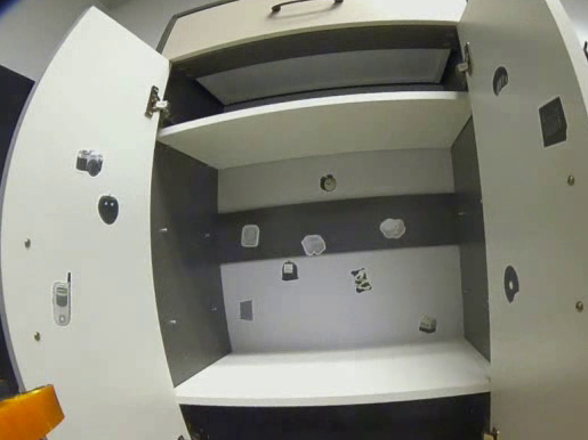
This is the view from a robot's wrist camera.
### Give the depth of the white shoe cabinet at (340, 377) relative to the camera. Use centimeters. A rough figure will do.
40

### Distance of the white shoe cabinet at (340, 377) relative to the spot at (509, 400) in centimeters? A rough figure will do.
21

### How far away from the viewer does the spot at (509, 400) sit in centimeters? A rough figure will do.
24

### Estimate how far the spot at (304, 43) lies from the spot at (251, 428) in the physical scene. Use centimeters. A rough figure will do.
69

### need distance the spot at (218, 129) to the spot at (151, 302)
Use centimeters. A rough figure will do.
26

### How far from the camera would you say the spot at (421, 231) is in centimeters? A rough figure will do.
55

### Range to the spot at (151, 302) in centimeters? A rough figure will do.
41

